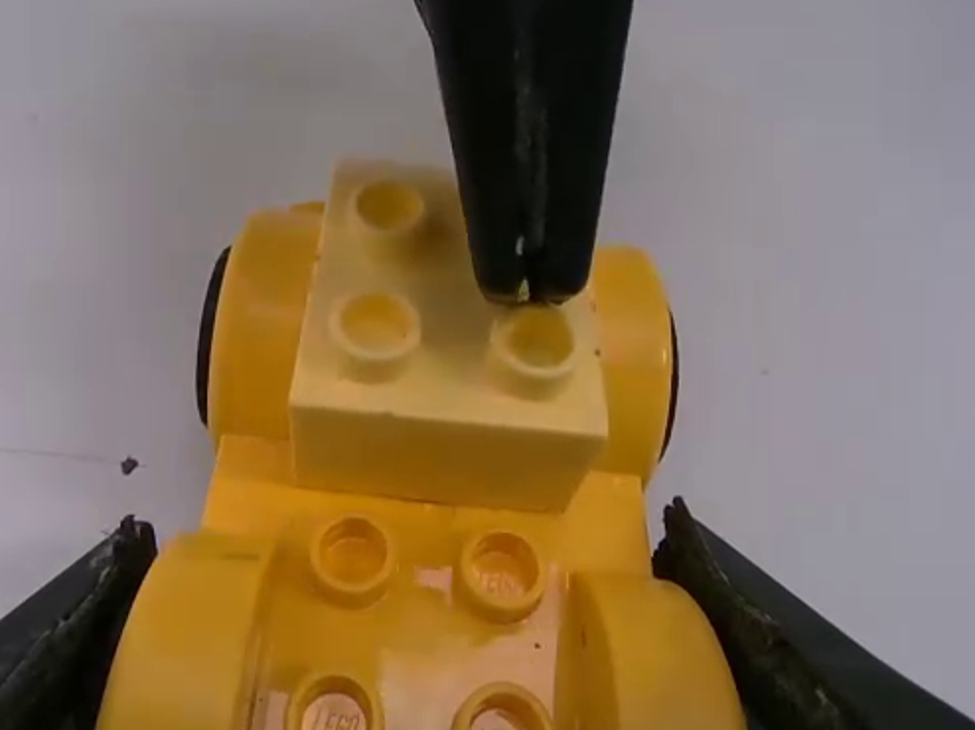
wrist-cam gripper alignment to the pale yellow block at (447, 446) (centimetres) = right: 0.5 and up: 2.2
